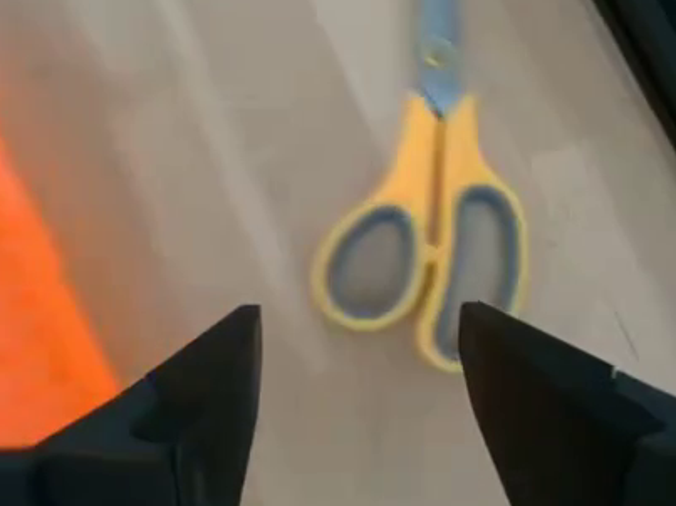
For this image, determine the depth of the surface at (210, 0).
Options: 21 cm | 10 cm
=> 21 cm
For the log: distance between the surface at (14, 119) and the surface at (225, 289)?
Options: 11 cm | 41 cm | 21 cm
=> 11 cm
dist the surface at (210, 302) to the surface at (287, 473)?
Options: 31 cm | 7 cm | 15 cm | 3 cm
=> 7 cm
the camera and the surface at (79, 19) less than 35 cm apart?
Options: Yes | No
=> Yes
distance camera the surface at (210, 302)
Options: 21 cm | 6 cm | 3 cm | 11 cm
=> 21 cm
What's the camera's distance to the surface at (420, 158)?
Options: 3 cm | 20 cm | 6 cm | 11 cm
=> 20 cm
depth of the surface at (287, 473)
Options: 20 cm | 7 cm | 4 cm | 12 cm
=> 20 cm
